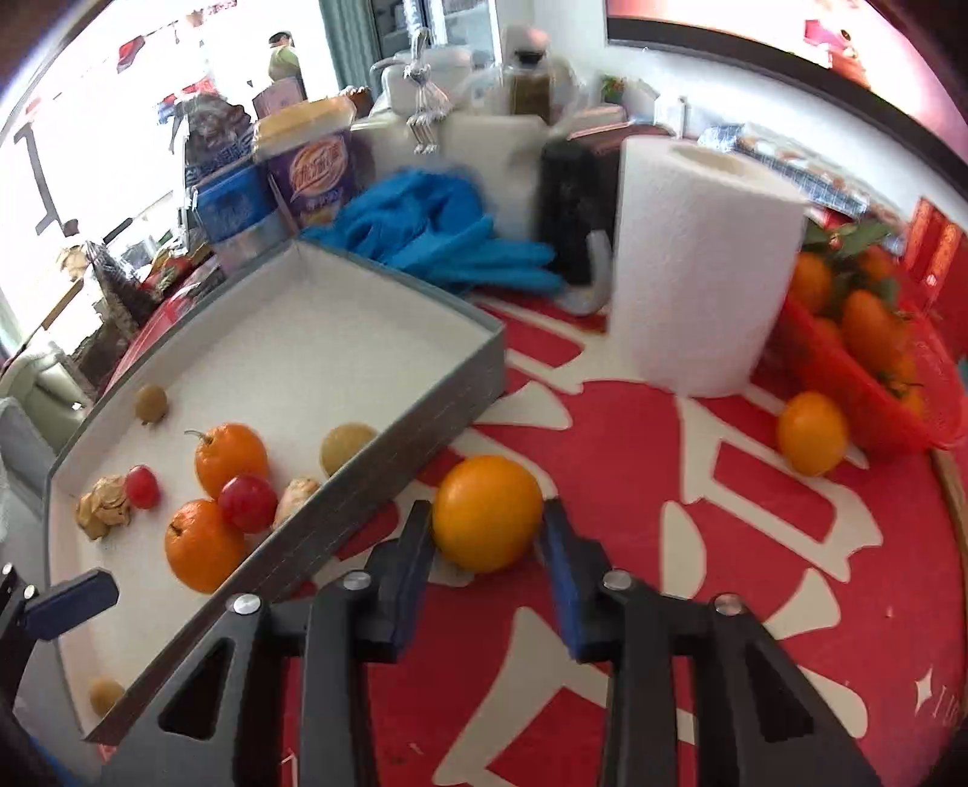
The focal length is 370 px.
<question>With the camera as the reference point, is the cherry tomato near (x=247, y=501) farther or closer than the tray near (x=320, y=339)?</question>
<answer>closer</answer>
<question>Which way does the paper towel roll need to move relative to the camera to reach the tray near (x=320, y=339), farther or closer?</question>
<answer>farther</answer>
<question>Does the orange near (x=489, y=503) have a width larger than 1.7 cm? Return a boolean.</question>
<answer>true</answer>
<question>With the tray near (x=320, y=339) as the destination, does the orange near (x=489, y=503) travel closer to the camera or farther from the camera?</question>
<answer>farther</answer>
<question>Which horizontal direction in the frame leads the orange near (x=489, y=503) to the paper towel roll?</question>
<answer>right</answer>
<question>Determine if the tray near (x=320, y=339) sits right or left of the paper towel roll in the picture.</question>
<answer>left</answer>
